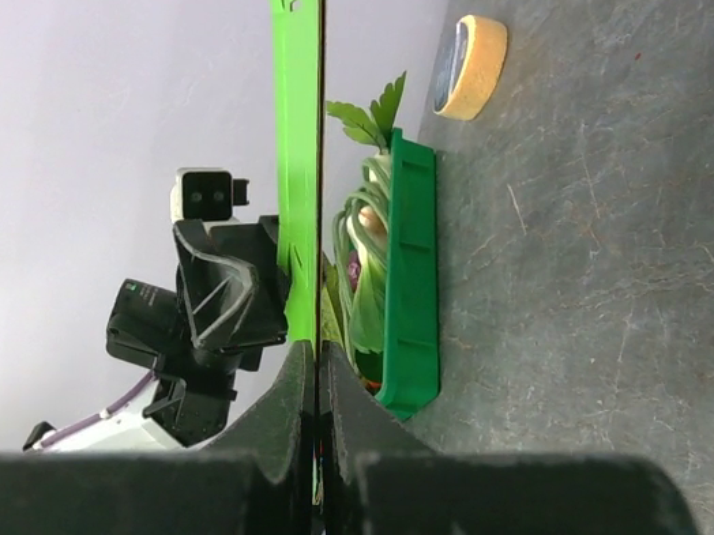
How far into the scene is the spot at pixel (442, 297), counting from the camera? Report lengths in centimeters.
Looks like 58.2 centimeters.
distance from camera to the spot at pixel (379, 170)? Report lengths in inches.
It's 26.5 inches away.
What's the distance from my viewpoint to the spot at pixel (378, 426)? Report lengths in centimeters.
The depth is 8.7 centimeters.
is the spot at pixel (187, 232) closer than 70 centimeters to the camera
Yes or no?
yes
